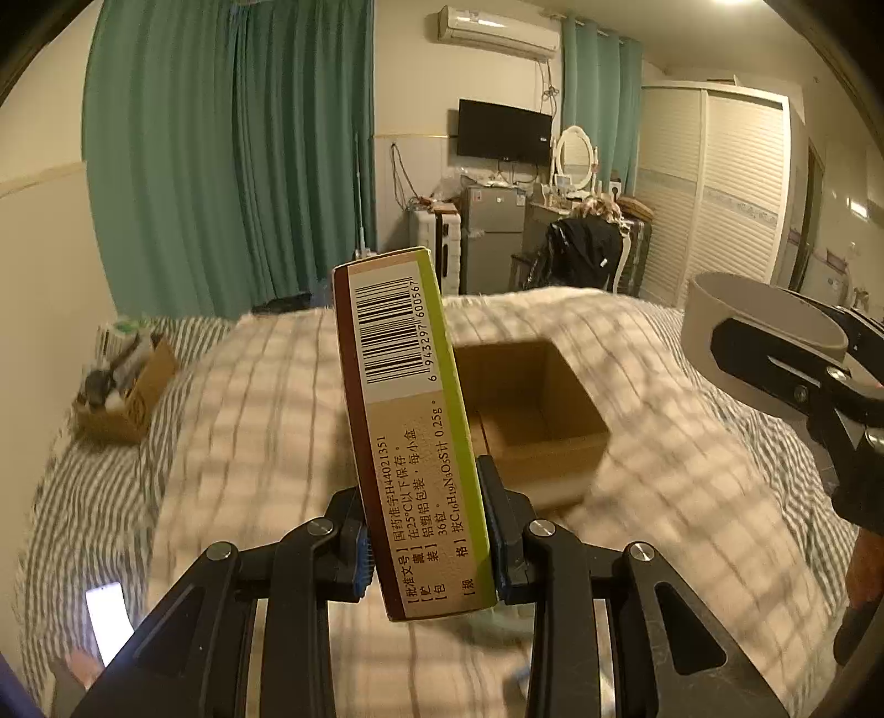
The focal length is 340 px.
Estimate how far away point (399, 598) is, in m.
0.07
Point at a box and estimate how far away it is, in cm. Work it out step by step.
Pixel: (415, 464)
Edges: (353, 446), (466, 424)
Span in pixels = √((466 − 353)² + (446 − 424)²) = 115 px
True span ≈ 2.9 cm
Depth = focal length × true span ÷ span in pixels = 340 × 2.9 ÷ 115 = 8.6 cm
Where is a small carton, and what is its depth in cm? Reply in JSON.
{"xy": [145, 387], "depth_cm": 43.4}
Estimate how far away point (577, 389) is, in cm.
34.3
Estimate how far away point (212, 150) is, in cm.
124.7
